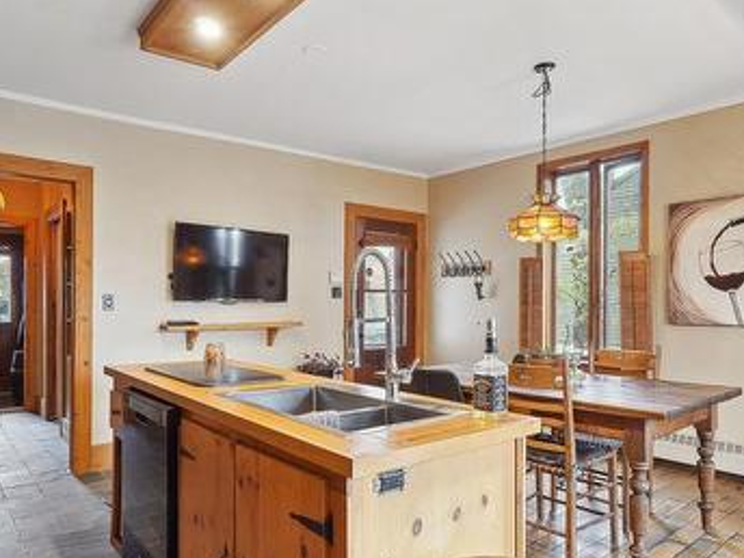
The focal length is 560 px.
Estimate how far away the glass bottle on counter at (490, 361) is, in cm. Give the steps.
Edge pixels: (490, 317), (490, 412)
Actual span ≈ 27.8 cm
Span in the image = 412 − 317 = 95 px
Depth = focal length × actual span ÷ span in the image = 560 × 27.8 ÷ 95 = 163.9 cm
